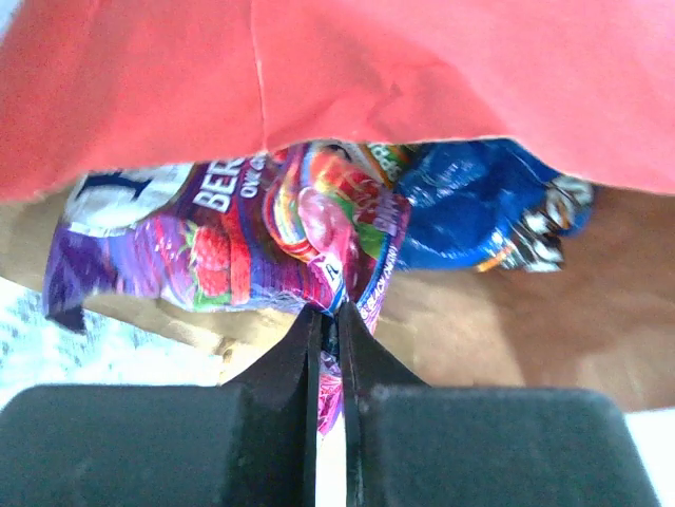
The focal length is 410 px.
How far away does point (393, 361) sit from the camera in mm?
92

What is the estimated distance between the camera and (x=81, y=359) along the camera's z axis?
161 millimetres

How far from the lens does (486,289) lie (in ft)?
1.002

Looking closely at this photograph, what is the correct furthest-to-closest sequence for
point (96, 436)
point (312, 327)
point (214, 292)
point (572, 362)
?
point (572, 362)
point (214, 292)
point (312, 327)
point (96, 436)

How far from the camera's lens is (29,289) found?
15.2 cm

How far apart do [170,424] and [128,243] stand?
125 mm

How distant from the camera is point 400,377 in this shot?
0.272 feet

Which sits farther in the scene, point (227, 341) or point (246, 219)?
point (227, 341)

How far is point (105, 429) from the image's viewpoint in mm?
32

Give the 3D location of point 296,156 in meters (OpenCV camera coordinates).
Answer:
(-0.017, -0.039, 0.158)

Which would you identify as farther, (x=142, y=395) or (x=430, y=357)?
(x=430, y=357)

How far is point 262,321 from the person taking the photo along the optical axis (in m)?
0.216

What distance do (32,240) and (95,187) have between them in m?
0.035

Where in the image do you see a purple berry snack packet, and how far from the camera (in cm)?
(232, 248), 14.0 cm

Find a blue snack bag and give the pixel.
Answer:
(475, 210)

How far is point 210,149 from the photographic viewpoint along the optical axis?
12.6cm

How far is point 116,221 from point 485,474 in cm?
14.6

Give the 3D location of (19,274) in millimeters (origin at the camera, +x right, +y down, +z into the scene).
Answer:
(-119, 5, 151)

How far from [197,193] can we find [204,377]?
93mm
